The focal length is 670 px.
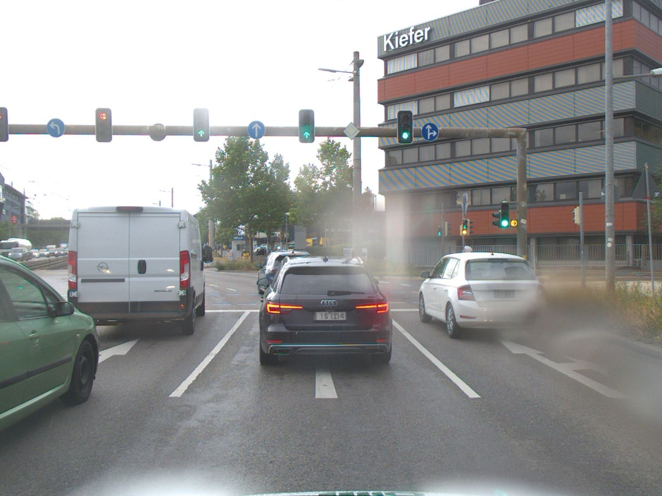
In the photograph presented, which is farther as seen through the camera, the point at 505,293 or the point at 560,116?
the point at 560,116

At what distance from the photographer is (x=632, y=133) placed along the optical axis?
46.0 meters

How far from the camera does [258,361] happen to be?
8.09m

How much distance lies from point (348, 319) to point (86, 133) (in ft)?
54.5

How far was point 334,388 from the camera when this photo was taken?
793 cm

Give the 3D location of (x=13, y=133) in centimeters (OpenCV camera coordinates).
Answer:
(-1024, -353, 2163)

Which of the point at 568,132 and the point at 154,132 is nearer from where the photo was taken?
the point at 154,132

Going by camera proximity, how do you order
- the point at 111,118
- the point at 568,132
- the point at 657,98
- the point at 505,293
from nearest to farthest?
the point at 505,293
the point at 111,118
the point at 657,98
the point at 568,132

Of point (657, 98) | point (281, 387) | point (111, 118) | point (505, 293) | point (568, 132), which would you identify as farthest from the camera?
point (568, 132)

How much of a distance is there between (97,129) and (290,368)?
1572 cm

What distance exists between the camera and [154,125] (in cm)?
2214

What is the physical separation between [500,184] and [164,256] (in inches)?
1778

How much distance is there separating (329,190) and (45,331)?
4216 centimetres

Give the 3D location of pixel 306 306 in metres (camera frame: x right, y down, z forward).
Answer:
(-0.29, 0.67, 8.03)

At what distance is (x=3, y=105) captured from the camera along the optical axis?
21098mm

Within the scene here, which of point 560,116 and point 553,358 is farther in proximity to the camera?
point 560,116

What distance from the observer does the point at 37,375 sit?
543cm

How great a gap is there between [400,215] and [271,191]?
12725 millimetres

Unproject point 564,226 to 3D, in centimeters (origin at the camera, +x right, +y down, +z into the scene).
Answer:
(1716, -152, 4892)

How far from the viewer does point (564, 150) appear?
48.8 meters

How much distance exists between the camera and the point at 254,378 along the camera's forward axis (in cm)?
797

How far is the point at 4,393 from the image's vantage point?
4775 mm

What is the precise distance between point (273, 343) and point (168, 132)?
15415 mm
